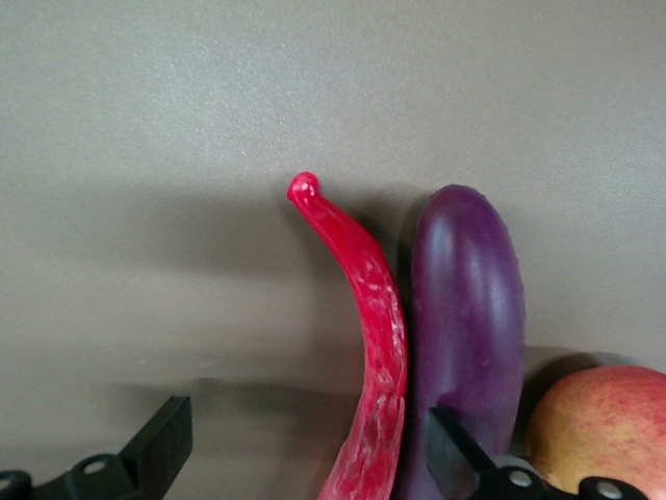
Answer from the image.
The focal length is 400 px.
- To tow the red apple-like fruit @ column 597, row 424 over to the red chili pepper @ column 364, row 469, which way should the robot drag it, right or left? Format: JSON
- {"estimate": "left"}
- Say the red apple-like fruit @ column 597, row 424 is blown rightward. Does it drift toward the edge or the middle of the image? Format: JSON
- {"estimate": "the edge"}
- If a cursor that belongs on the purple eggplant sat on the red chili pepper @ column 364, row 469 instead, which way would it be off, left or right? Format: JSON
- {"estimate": "left"}
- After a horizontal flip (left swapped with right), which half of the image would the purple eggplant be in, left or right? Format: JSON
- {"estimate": "left"}
